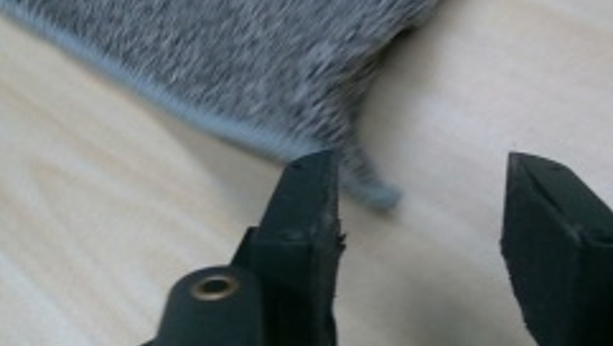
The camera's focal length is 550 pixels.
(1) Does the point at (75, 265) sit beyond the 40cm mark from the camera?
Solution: no
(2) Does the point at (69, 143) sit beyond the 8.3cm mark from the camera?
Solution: yes
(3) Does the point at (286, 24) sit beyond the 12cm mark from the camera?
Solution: yes
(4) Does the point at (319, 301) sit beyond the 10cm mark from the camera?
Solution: no
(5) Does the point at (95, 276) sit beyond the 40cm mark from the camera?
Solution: no
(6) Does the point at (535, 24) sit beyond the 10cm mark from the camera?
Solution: yes
